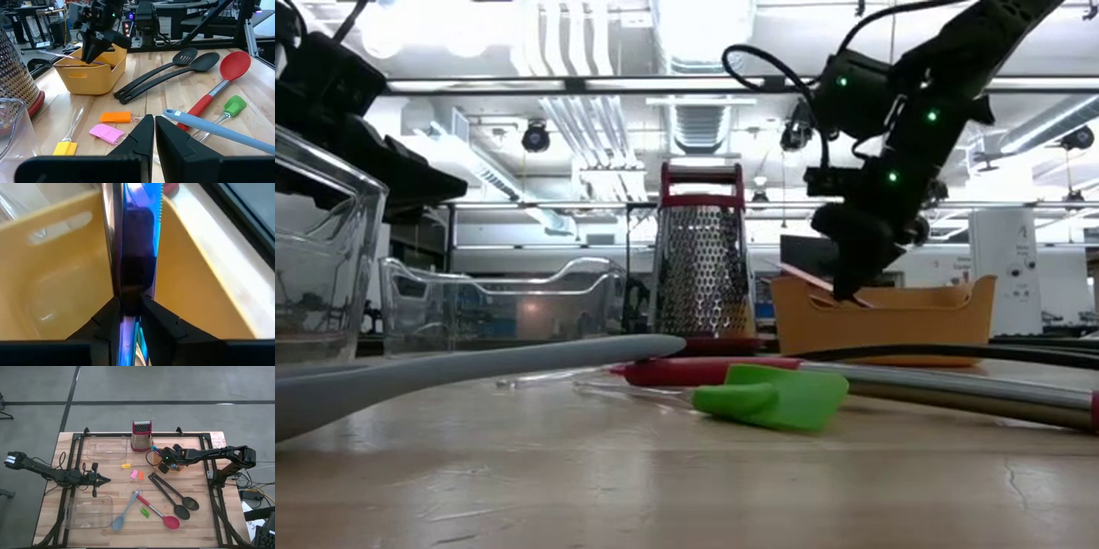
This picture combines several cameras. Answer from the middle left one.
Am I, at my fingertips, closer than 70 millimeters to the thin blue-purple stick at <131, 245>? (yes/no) yes
